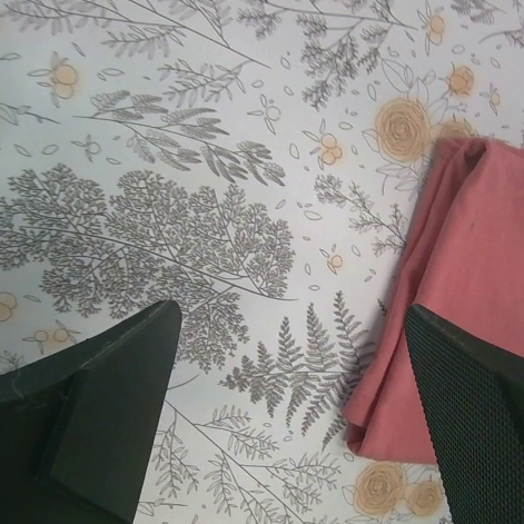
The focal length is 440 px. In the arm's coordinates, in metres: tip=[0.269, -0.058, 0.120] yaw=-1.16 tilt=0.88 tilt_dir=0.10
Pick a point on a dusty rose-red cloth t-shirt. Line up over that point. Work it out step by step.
Dusty rose-red cloth t-shirt: at (513, 257)
Spot straight below the gripper: (226, 282)
Error right in the image ≈ 0.181 m
Error up in the image ≈ 0.014 m
Image right, in the arm's axes = (cos(yaw), sin(yaw)) = (cos(-1.16), sin(-1.16)) = (0.399, -0.917)
Image up, in the arm's axes = (-sin(yaw), cos(yaw)) = (0.917, 0.399)
Move = error right × image right + error up × image up = 0.181 × (0.399, -0.917) + 0.014 × (0.917, 0.399) = (0.085, -0.160) m
New position = tip + move = (0.269, -0.058) + (0.085, -0.160) = (0.354, -0.218) m
Length of the move = √(0.085² + (-0.160)²) = 0.181 m
Lined up already (within 0.02 m)? 0.181 ≥ 0.02, so no
